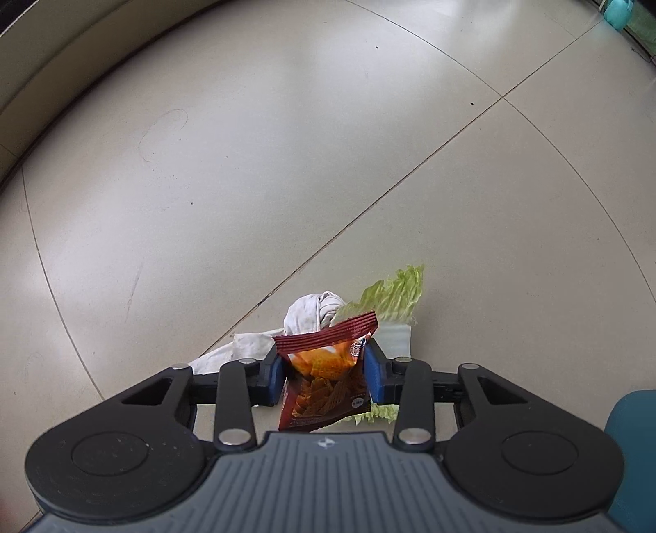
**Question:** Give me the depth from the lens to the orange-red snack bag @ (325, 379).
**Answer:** 4.9 inches

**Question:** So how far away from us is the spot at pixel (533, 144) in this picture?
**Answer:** 11.4 inches

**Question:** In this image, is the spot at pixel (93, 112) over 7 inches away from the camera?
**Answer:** yes

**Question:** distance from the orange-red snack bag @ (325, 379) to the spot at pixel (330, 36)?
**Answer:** 16.0 inches

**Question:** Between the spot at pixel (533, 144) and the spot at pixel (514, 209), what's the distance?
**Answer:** 4.4 inches

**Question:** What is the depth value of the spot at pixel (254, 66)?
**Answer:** 11.9 inches

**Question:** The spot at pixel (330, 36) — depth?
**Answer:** 12.7 inches

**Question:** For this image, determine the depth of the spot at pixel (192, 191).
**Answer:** 10.0 inches

